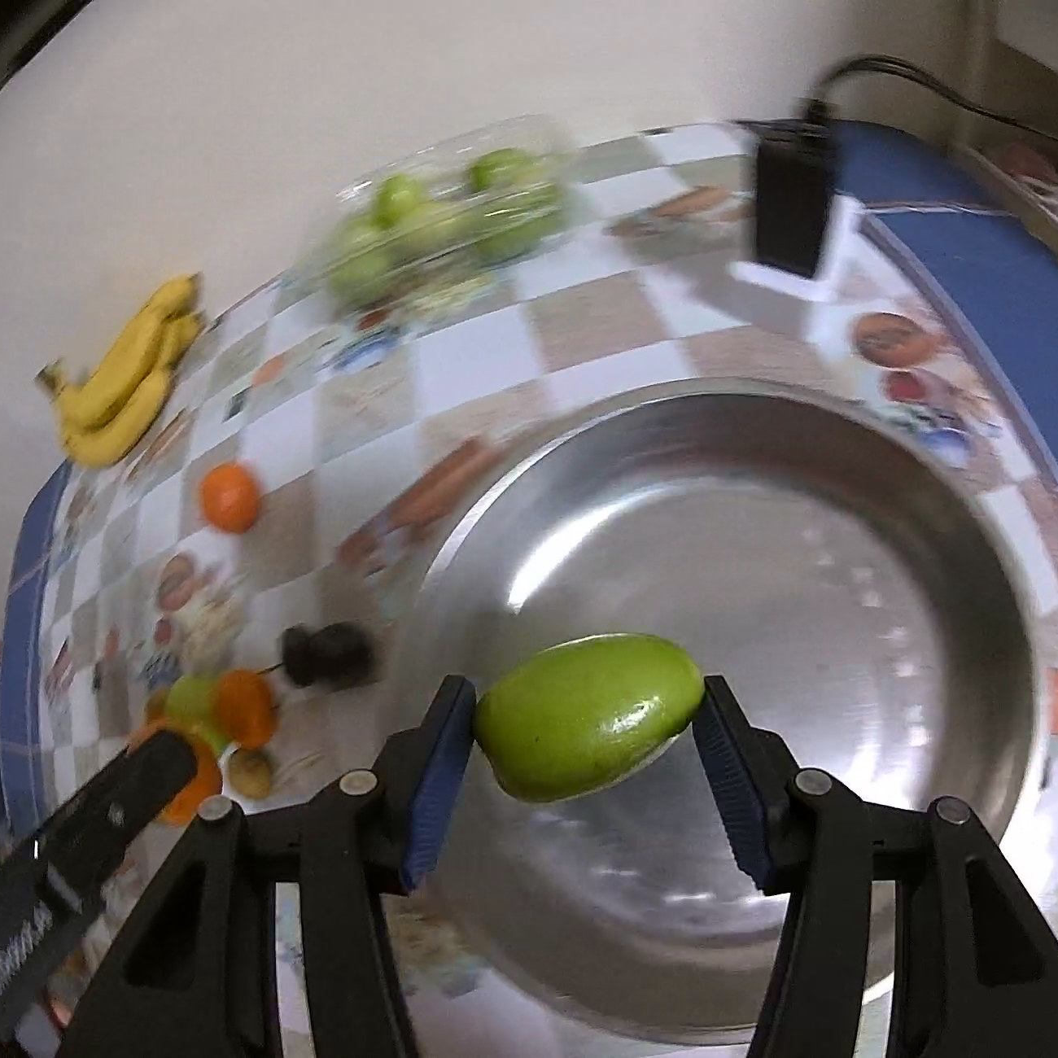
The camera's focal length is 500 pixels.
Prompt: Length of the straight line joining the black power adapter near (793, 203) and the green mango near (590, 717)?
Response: 20.6 centimeters.

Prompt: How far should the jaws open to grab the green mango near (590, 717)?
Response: 3.4 centimeters.

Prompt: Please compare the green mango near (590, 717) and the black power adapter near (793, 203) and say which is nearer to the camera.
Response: The green mango.

